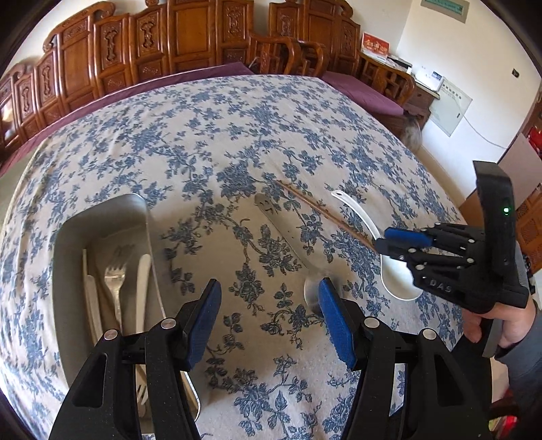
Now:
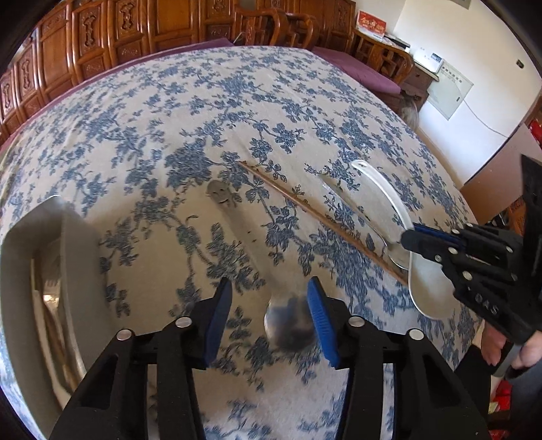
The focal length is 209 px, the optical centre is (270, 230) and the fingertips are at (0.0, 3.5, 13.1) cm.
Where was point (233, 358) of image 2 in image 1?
[279, 322]
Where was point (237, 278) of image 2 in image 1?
[281, 263]
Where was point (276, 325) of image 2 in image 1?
[310, 296]
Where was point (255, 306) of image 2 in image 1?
[295, 283]
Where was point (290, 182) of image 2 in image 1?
[315, 197]
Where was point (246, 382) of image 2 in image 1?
[289, 341]
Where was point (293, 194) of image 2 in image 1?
[318, 205]
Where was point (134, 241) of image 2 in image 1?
[197, 236]
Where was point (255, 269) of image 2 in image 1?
[294, 257]
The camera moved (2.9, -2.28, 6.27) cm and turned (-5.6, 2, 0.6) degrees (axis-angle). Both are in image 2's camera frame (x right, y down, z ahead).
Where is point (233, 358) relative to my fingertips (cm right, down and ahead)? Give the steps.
In image 1: (279, 322)
Lens distortion: too large to triangulate
Depth ≈ 12.4 cm
Right of the camera ≈ -2.6 cm
Down from the camera ≈ 8.9 cm
Offset = (right, down, depth) - fingertips = (-2.6, 8.9, 12.4) - (0.0, 3.5, 13.1) = (-2.6, 5.4, -0.7) cm
Between the fingers? no
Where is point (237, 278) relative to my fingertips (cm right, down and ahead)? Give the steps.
In image 1: (281, 263)
Lens distortion: small
Corrected for the turn = (281, 263) rotated by (5.6, -2, -0.6) degrees = (274, 242)
Parallax in x = 274 - 237 = 37 px
Pixels from centre = 274 - 270 = 4 px
Depth = (focal length × move right - pixels from centre × move ahead) / parallax = (209 × 2.9 - 4 × 6.27) / 37 = (606.1 - 25.08) / 37 = 581.02 / 37 = 15.7 cm
Right of the camera ≈ -2.6 cm
Down from the camera ≈ 3.7 cm
Offset = (right, down, depth) - fingertips = (-2.6, 3.7, 15.7) - (0.0, 3.5, 13.1) = (-2.6, 0.2, 2.6) cm
Between the fingers? no
